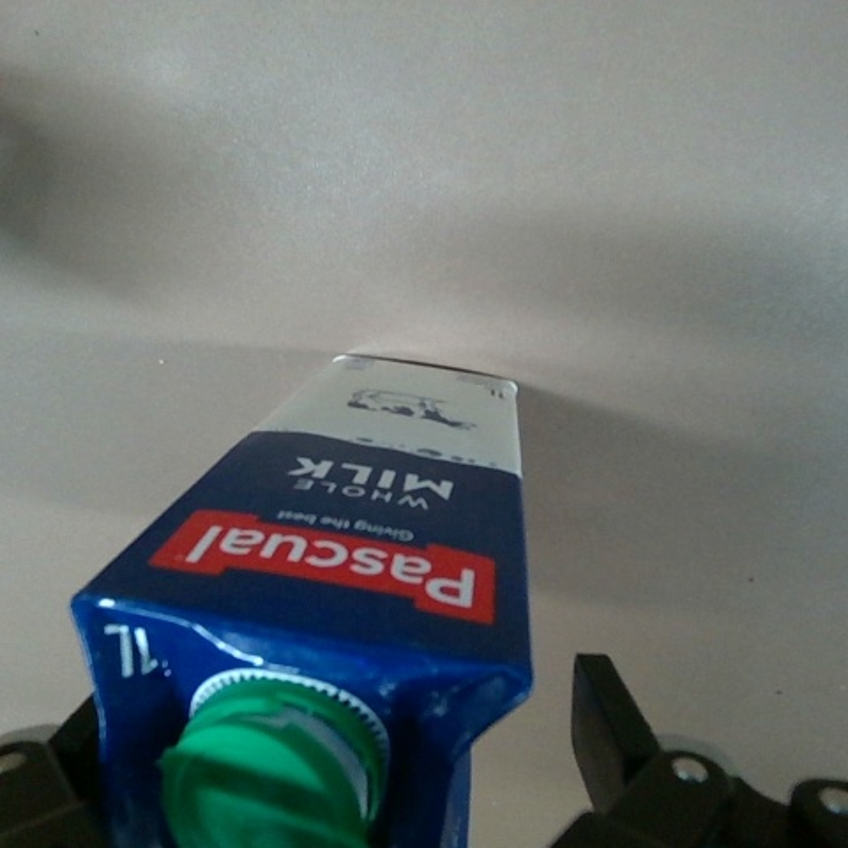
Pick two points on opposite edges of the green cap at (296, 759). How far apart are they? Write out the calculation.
Actual size ≈ 3.2 cm
Endpoints: (161, 759), (386, 759)
Size in the image = 386 - 161 = 225 px
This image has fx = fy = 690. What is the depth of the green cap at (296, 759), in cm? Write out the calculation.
Depth = focal length × actual size / size in the image = 690 × 3.2 / 225 = 9.8 cm
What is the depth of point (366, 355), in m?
0.281
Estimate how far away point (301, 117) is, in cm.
25.7
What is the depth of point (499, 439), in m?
0.196
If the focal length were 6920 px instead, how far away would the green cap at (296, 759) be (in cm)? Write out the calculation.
Depth = focal length × actual size / size in the image = 6920 × 3.2 / 225 = 98.4 cm
